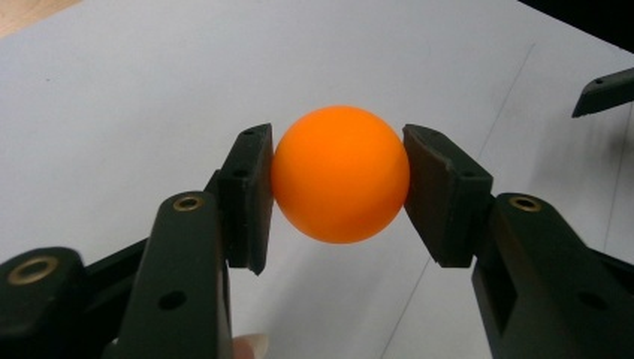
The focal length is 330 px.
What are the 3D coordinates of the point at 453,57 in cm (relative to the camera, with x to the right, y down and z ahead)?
(11.6, -10.4, 27.4)

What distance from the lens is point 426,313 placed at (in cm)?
16.7

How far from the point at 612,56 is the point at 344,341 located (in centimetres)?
37.0

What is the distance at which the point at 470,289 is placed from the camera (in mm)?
177

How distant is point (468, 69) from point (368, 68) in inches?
3.50

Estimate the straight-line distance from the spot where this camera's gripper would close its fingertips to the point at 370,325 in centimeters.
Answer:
9.5

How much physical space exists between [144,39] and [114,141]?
0.088 meters

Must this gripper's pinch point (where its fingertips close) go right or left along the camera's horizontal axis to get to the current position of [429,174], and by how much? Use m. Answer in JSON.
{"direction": "right", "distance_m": 0.027}

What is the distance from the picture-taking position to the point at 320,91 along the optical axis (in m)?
0.230

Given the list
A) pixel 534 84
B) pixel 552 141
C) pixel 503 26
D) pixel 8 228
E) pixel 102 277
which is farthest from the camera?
pixel 503 26

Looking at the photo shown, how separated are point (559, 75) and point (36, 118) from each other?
39.5 cm

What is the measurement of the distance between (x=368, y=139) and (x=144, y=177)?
14.2 cm

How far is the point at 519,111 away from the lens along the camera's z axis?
0.834 ft

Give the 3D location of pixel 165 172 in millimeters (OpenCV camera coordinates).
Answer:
(-85, -4, 182)

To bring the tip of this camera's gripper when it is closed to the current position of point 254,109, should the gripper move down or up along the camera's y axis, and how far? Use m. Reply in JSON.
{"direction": "up", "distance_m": 0.041}

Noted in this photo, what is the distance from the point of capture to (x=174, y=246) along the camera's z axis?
63mm

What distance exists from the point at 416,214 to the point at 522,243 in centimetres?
3.8

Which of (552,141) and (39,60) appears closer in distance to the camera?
(39,60)

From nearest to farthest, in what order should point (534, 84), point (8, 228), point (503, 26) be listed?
1. point (8, 228)
2. point (534, 84)
3. point (503, 26)

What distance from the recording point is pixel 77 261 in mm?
62

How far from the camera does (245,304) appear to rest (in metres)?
0.156

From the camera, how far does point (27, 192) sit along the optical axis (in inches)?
6.52

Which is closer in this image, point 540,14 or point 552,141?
point 552,141

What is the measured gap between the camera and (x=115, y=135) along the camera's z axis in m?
0.189

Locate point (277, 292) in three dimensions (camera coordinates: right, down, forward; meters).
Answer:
(-0.020, 0.056, 0.161)

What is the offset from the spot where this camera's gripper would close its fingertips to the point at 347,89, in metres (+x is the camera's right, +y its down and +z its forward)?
(0.018, -0.061, 0.128)

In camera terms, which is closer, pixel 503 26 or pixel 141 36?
pixel 141 36
